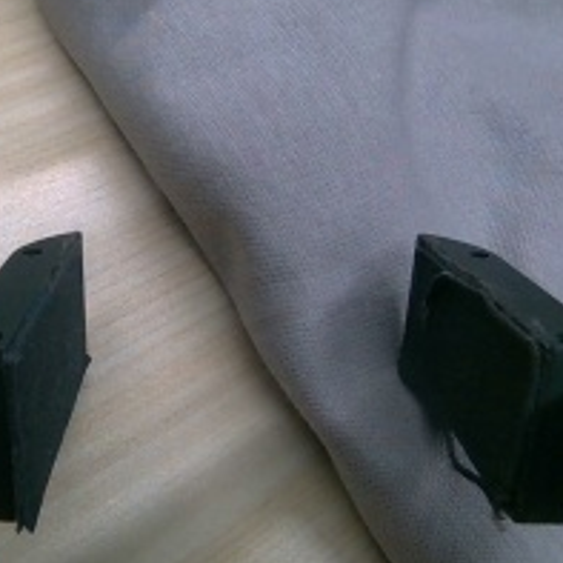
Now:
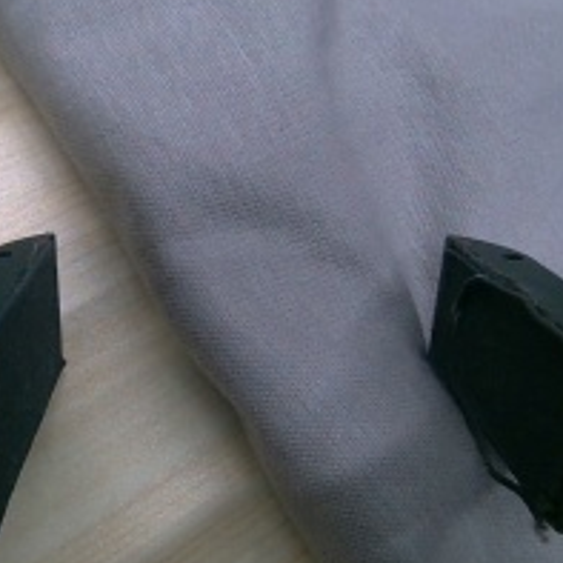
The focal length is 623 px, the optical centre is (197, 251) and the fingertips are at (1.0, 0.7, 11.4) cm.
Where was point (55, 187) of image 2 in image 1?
[146, 218]
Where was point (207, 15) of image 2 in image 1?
[304, 64]
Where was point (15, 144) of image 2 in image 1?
[106, 175]
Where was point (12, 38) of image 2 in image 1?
[116, 76]
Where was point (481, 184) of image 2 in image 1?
[545, 225]
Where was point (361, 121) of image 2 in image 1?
[442, 163]
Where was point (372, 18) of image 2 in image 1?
[444, 69]
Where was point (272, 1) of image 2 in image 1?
[365, 52]
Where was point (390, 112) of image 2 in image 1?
[465, 155]
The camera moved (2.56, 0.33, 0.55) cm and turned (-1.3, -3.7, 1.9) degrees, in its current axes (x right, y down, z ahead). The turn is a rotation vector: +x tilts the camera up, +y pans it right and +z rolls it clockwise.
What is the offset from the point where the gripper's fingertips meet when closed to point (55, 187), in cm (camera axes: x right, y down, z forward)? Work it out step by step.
Same point in image 1: (146, 218)
Lens distortion: small
Corrected for the turn = (146, 218) rotated by (1.3, 3.7, -1.9) degrees = (185, 205)
Disparity in x = 185 - 55 = 130 px
Pixels from centre = 185 - 197 = -12 px
Depth = (focal length * move right - pixels from centre * move ahead) / disparity = (623 * 2.56 - (-12) * 0.55) / 130 = (1594.88 - (-6.6)) / 130 = 1601.48 / 130 = 12.3 cm
Right of the camera = (x - centre x) * depth / focal length = (55 - 197) * 12.3 / 623 = -2.8 cm
Down from the camera = (y - centre y) * depth / focal length = (187 - 251) * 12.3 / 623 = -1.3 cm
From the fingertips = (right, down, depth) - fingertips = (-2.8, -1.3, 12.3) - (1.0, 0.7, 11.4) = (-3.8, -2.0, 0.9) cm
Is that point where the fingertips would close? no
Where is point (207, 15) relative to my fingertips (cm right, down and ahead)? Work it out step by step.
Same point in image 1: (304, 64)
Lens distortion: small
Corrected for the turn = (304, 64) rotated by (1.3, 3.7, -1.9) degrees = (340, 42)
Disparity in x = 340 - 207 = 133 px
Pixels from centre = 340 - 197 = 143 px
Depth = (focal length * move right - pixels from centre * move ahead) / disparity = (623 * 2.56 - 143 * 0.55) / 133 = (1594.88 - 78.65) / 133 = 1516.23 / 133 = 11.4 cm
Right of the camera = (x - centre x) * depth / focal length = (207 - 197) * 11.4 / 623 = 0.2 cm
Down from the camera = (y - centre y) * depth / focal length = (15 - 251) * 11.4 / 623 = -4.3 cm
From the fingertips = (right, down, depth) - fingertips = (0.2, -4.3, 11.4) - (1.0, 0.7, 11.4) = (-0.8, -5.0, 0.0) cm
Is that point where the fingertips would close? no
